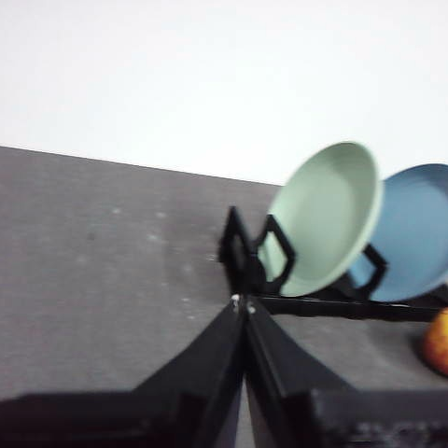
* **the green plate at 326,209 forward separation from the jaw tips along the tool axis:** 0.386 meters
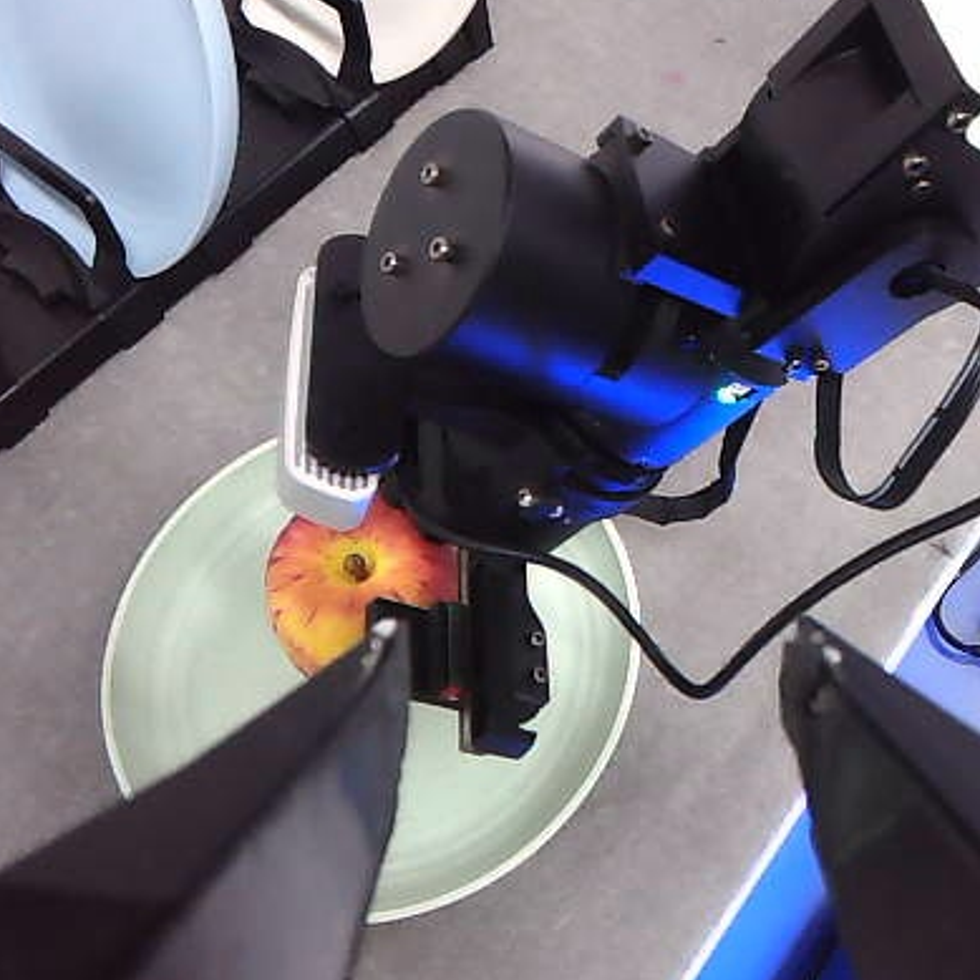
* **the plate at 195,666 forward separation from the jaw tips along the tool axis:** 0.272 meters
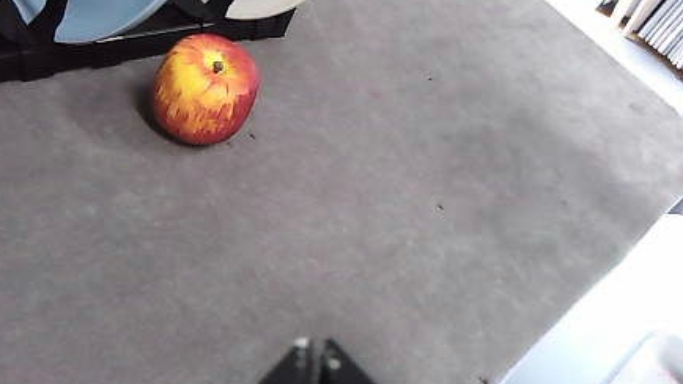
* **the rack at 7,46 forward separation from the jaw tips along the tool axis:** 0.371 meters
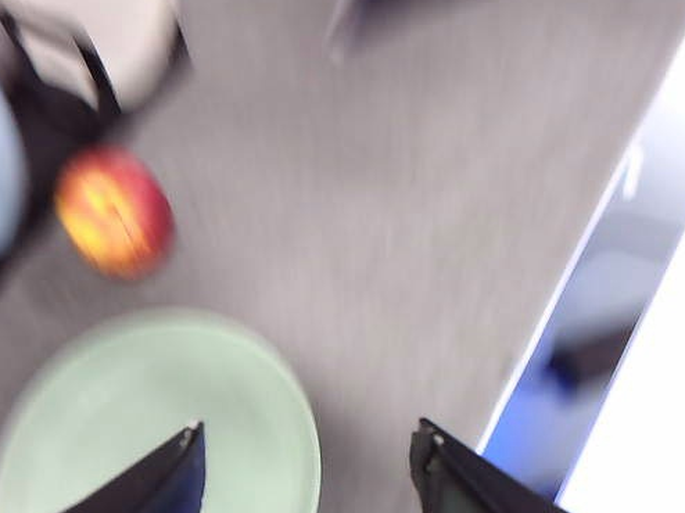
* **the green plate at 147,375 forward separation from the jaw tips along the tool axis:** 0.276 meters
